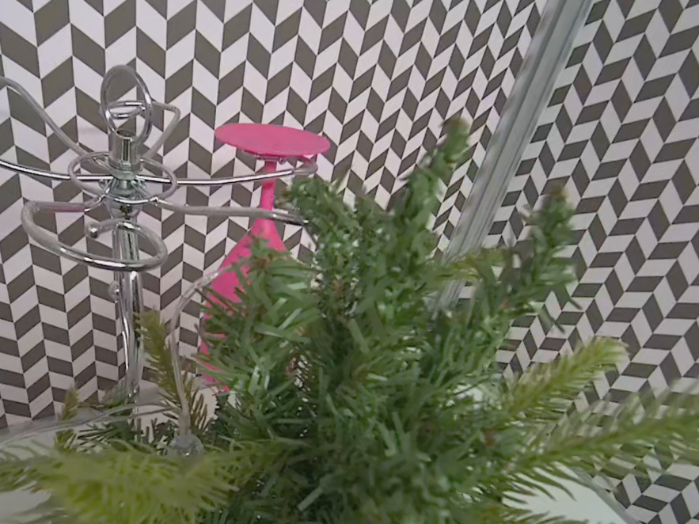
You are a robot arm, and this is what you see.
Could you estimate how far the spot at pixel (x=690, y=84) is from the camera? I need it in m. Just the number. 0.649
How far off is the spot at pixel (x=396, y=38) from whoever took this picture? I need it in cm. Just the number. 59.9
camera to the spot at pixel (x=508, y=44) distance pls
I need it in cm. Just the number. 70.4
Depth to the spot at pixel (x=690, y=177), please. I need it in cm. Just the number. 65.5
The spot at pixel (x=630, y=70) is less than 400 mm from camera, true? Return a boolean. False
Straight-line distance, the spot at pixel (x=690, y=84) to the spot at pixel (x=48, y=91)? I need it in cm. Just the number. 60.1
